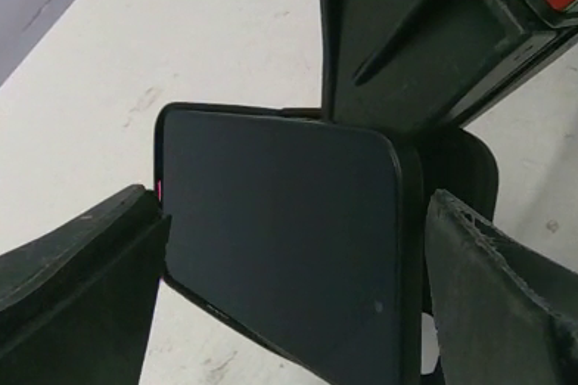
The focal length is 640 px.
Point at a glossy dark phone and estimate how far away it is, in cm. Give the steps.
Location: (289, 192)
Edges: (285, 356), (291, 117)
Size in pixels = √((291 - 285)² + (356 - 117)²) = 239 px
Real size ≈ 6.8 cm
Distance = focal length × real size / size in pixels = 640 × 6.8 / 239 = 18.2 cm
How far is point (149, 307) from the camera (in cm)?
13.7
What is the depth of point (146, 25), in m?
0.519
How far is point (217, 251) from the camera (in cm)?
20.9
